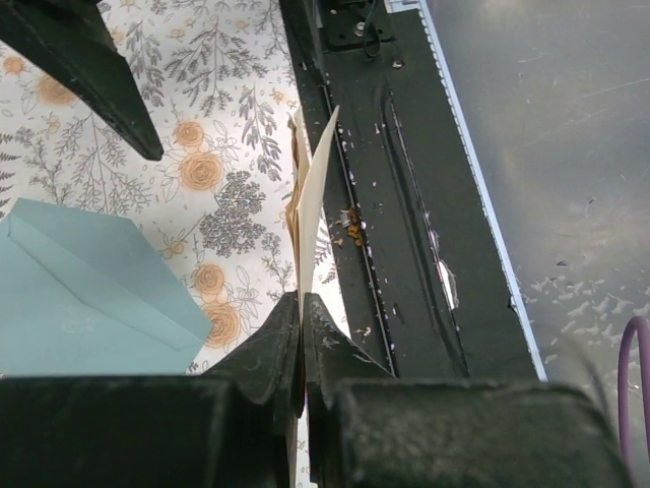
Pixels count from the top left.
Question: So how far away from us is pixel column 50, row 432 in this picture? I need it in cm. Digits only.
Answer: 3.0

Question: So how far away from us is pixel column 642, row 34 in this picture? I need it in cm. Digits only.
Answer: 49.8

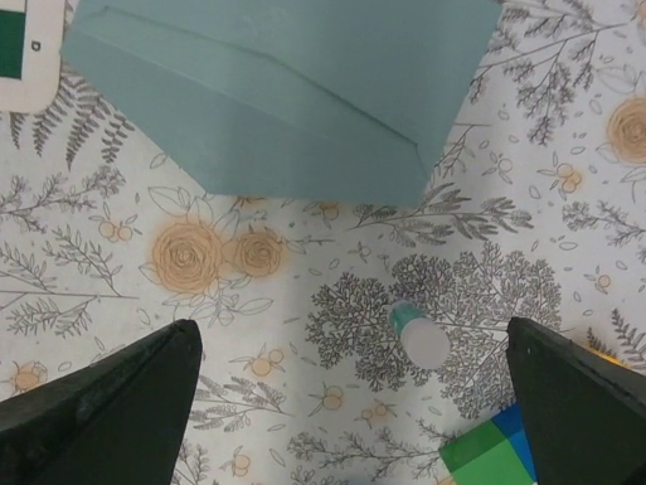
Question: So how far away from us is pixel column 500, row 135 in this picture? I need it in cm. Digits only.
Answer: 31.9

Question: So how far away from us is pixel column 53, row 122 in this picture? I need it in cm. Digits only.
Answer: 31.8

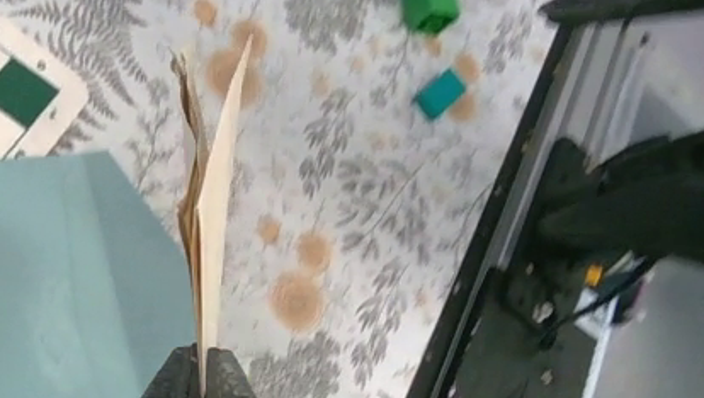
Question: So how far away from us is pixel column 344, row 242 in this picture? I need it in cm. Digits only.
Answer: 55.3

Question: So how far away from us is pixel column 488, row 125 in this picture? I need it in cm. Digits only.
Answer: 69.0

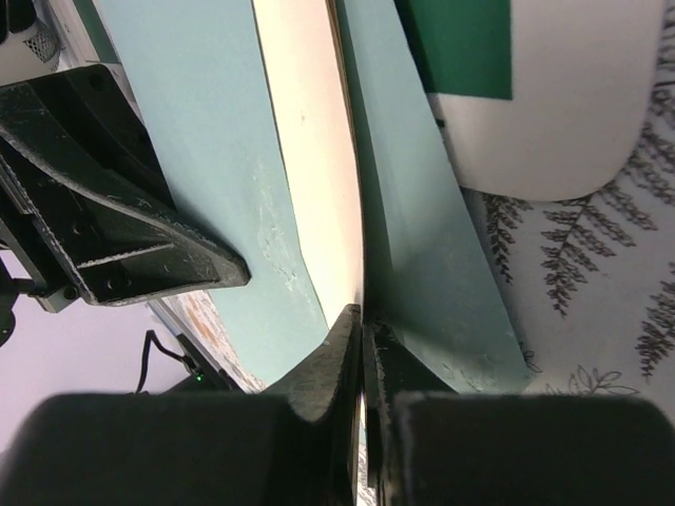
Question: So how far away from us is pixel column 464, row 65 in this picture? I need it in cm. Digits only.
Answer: 7.7

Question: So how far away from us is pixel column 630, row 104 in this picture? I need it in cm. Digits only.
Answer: 6.0

